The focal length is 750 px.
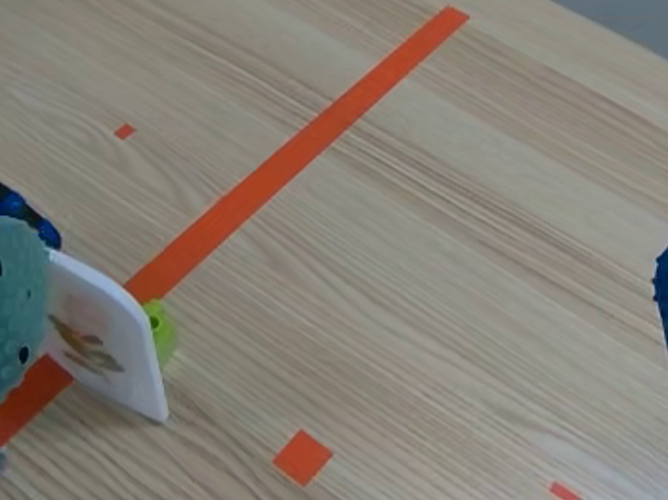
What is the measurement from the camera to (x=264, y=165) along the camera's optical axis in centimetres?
43.0

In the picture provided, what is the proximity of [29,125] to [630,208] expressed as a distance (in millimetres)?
350

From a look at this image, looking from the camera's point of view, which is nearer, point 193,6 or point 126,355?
point 126,355

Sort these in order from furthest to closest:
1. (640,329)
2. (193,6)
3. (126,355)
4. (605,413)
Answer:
(193,6) > (640,329) > (605,413) > (126,355)

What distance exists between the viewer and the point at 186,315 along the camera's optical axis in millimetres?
372

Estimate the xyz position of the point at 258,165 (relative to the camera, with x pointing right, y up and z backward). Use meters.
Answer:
(-0.042, 0.048, -0.430)

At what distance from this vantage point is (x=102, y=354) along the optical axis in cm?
31.1

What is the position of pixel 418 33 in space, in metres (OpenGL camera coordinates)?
(0.059, 0.149, -0.509)

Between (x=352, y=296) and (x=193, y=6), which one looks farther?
(x=193, y=6)

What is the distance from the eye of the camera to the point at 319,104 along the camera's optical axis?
0.462m

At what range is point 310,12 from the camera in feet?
1.678

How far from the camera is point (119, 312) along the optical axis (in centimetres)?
27.6

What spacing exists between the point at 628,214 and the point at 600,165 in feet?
0.130

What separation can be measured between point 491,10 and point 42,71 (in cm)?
30.3

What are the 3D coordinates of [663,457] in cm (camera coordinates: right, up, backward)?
(15.8, -10.0, -34.5)

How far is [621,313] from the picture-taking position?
0.390 metres

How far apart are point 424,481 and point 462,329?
82mm

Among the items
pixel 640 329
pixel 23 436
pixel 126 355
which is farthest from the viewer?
pixel 640 329

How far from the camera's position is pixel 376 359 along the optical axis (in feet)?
1.199

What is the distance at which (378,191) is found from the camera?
42.5 cm

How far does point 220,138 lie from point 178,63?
6.8cm

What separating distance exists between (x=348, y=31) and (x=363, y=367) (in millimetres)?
248

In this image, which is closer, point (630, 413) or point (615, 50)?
point (630, 413)
